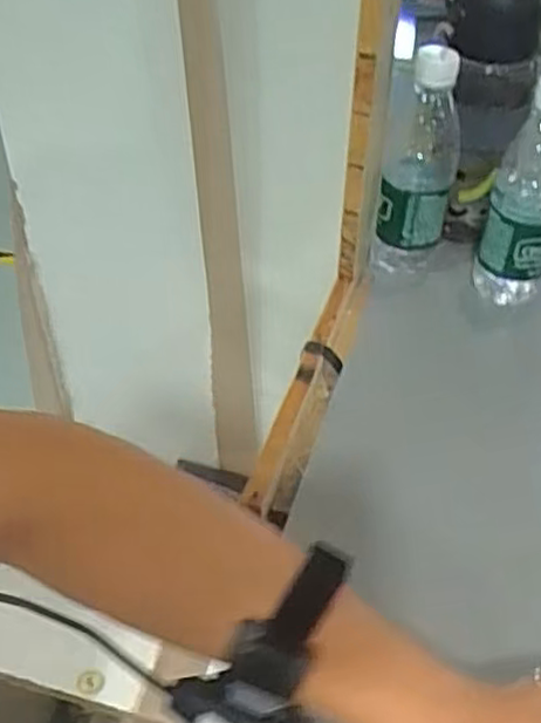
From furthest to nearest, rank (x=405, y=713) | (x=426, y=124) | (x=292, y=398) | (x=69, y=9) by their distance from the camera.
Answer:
1. (x=69, y=9)
2. (x=426, y=124)
3. (x=292, y=398)
4. (x=405, y=713)

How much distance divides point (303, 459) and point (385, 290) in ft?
0.68

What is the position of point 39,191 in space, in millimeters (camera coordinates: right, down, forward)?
(-284, -205, 1047)

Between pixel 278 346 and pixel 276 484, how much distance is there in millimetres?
352

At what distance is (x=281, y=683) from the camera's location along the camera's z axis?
0.34m

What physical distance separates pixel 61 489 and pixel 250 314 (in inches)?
21.45

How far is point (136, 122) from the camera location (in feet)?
2.86

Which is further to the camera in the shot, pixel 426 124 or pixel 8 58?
pixel 8 58

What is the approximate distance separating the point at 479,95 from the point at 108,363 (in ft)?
2.12

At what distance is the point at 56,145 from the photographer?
98.5 cm

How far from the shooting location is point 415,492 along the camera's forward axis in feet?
1.78

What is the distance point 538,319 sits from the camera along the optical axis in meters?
0.65

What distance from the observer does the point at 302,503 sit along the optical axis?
0.53 m

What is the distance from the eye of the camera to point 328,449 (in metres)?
0.56

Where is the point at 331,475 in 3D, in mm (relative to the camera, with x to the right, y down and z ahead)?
(44, 81, 547)

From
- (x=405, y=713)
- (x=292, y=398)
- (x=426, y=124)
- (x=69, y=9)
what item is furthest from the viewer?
(x=69, y=9)

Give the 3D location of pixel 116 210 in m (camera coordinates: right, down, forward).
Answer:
(-0.180, -0.175, 0.994)

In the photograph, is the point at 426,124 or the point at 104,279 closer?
the point at 426,124

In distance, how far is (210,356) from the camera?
0.91 meters

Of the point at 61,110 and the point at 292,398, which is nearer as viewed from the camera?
the point at 292,398

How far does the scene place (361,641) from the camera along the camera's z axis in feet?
1.09

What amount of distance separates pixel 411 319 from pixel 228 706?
39.5cm

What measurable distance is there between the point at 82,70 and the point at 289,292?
31.4 centimetres
